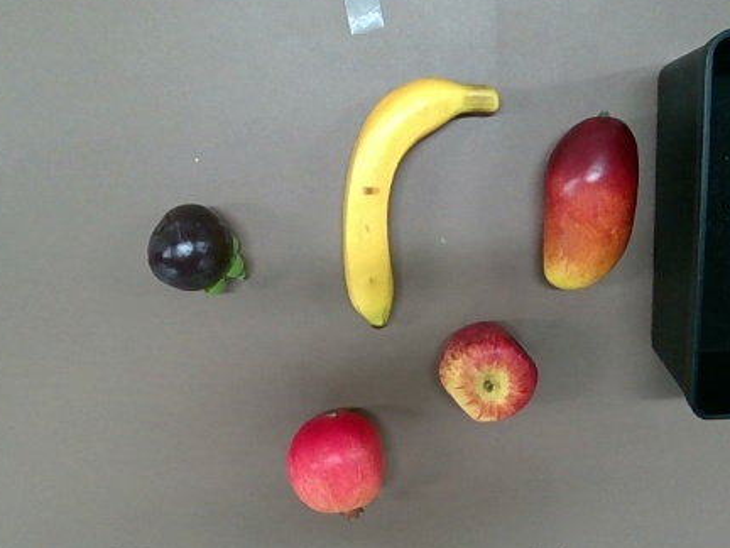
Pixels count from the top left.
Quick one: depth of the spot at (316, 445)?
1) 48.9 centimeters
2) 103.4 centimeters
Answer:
1
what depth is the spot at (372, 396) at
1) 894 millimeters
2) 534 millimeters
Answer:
2
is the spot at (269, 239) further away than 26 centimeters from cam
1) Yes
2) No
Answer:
1
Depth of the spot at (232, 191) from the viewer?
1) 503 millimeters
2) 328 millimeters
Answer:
1
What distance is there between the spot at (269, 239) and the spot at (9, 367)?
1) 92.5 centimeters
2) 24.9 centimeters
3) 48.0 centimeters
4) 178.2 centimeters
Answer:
2
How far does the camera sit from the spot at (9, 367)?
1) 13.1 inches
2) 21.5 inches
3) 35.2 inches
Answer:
2
